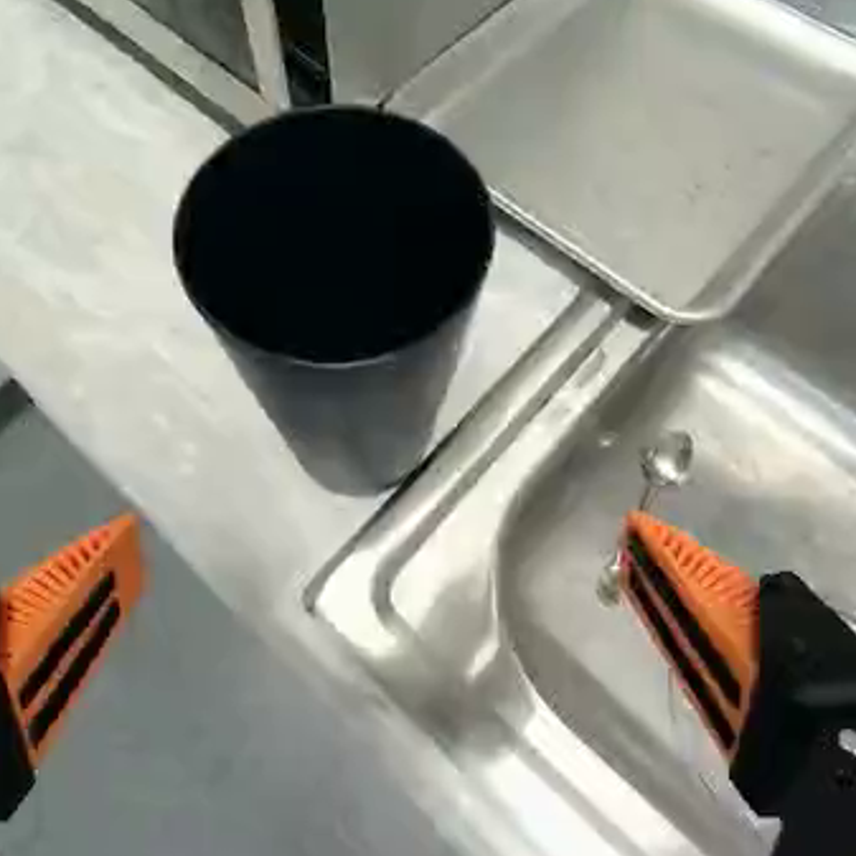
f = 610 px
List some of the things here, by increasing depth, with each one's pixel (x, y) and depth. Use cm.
- black cup: [341, 257], 23.5 cm
- metal spoon: [666, 463], 51.5 cm

